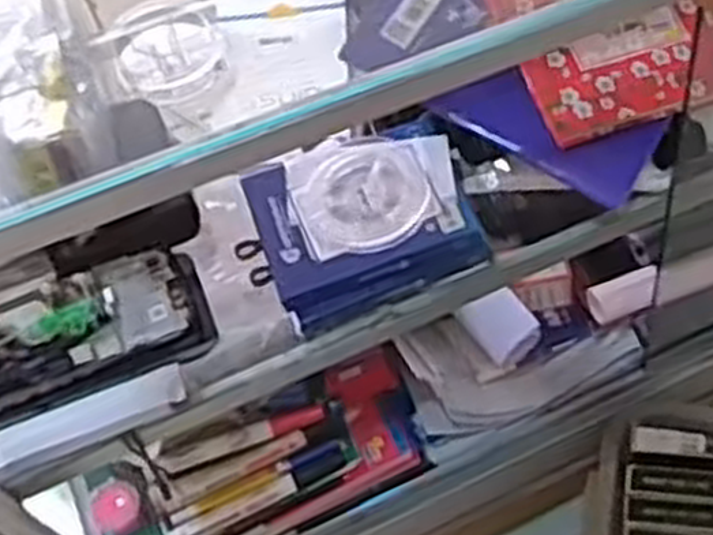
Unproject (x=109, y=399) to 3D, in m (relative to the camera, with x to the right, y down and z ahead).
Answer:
(-0.145, 0.080, 0.694)

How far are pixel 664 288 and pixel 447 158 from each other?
24.4 cm

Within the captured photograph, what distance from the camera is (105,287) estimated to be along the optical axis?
2.352 ft

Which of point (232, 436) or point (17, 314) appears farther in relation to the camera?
point (232, 436)

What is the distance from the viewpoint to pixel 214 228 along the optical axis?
34.23 inches

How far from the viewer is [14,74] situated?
68.5 centimetres

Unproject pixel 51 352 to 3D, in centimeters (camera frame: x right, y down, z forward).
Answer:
(-18.0, 5.1, 69.7)

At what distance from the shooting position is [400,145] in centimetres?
72.4

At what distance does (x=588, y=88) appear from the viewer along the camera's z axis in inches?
26.93

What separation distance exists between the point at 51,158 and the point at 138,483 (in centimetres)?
32.2

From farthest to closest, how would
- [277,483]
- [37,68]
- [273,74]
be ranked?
1. [277,483]
2. [273,74]
3. [37,68]

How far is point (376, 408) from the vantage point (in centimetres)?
91.6

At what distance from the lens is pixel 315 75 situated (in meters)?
0.796

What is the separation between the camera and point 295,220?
0.710 metres

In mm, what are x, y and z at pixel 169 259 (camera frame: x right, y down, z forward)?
(-116, -5, 723)

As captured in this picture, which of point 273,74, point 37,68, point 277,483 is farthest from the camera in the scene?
point 277,483

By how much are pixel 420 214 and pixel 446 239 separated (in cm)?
2.3

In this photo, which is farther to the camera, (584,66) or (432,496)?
(432,496)

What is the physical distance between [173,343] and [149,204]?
3.78 inches

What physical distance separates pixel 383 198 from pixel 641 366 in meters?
0.331

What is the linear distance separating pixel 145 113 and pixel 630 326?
1.391ft

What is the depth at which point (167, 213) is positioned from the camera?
740 mm

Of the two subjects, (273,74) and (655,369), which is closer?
(273,74)
